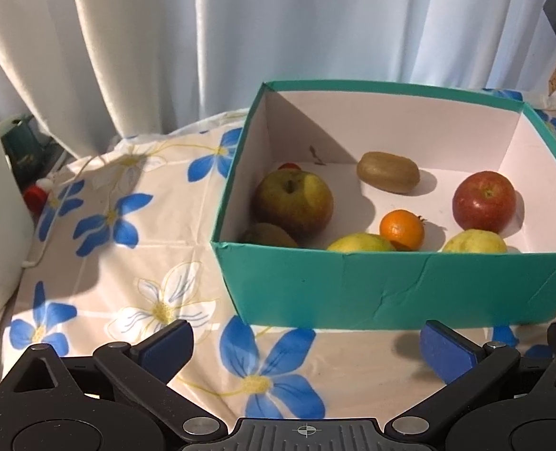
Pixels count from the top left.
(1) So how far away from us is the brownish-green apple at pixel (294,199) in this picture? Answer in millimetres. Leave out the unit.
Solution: 288
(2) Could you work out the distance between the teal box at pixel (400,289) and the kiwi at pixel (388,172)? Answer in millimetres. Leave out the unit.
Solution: 159
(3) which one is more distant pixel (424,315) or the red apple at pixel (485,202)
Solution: red apple at pixel (485,202)
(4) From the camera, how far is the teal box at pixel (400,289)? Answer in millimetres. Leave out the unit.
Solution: 213
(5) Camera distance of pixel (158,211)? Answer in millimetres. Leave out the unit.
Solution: 374
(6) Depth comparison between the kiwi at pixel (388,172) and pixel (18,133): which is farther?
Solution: pixel (18,133)
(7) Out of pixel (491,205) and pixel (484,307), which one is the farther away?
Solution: pixel (491,205)
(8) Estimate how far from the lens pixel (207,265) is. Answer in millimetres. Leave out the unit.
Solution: 322
